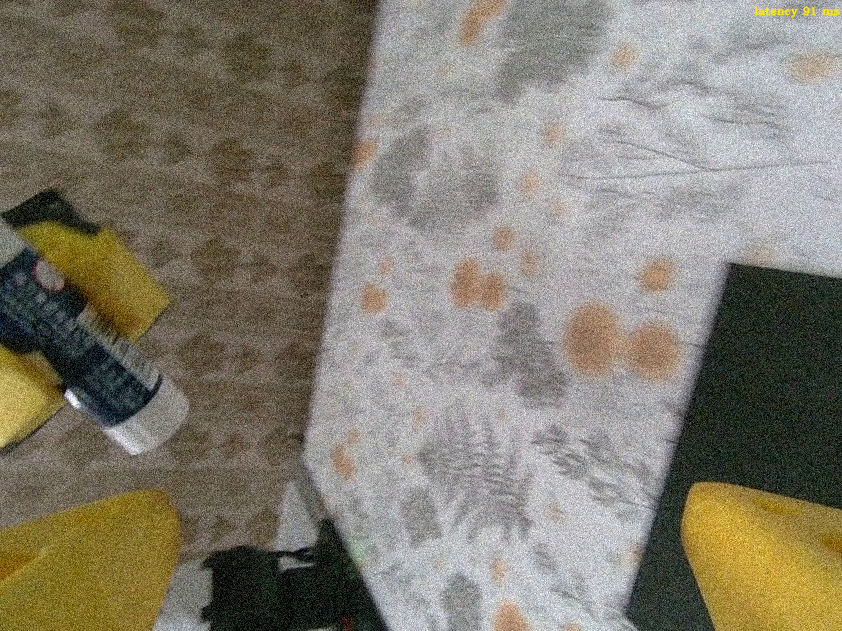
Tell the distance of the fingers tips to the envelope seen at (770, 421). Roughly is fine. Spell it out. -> one hundred seventy-one millimetres
